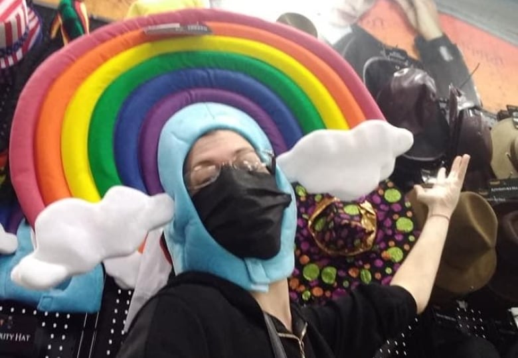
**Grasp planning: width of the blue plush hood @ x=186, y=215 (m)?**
~0.203 m

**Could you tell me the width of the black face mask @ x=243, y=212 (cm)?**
~14.3 cm

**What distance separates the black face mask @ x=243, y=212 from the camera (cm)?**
~138.6 cm

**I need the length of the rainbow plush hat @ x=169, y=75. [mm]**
~594 mm

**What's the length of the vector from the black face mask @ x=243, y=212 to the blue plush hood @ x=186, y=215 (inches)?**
~3.6 in

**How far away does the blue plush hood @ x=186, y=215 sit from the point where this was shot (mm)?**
~1412 mm

